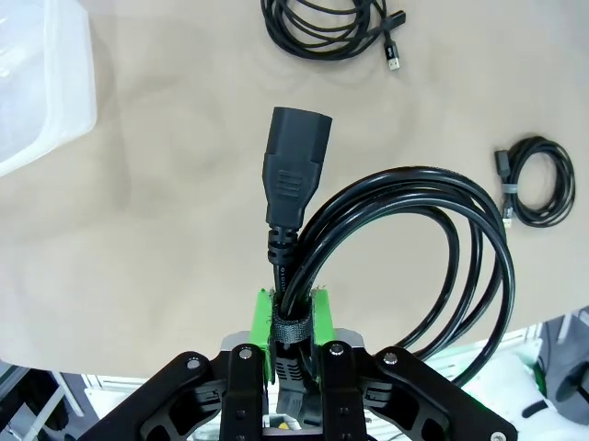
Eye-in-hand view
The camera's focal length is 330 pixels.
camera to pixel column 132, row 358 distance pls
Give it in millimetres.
417 mm
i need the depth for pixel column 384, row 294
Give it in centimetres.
40 cm
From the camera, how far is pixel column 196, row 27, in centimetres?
31 cm
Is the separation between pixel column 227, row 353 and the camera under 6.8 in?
Yes
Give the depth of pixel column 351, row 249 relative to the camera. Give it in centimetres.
38 cm
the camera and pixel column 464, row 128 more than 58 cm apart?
No
